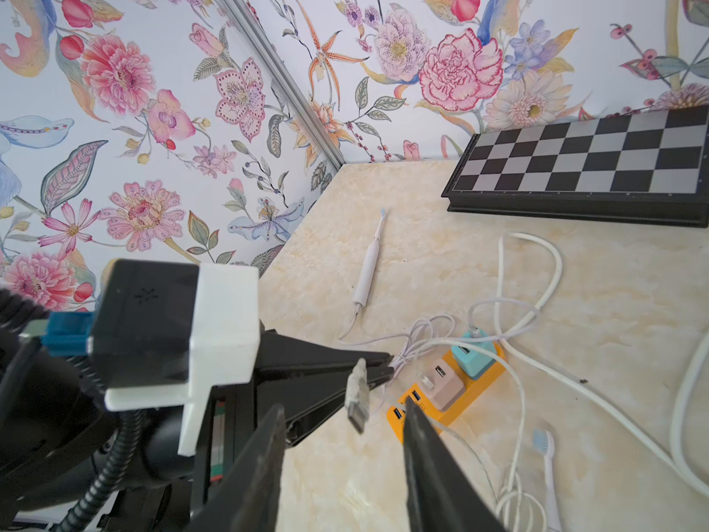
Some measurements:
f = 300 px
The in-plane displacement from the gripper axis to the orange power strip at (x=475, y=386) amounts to 0.151 metres to the right and 0.192 metres down.
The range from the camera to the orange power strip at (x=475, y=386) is 0.343 metres.
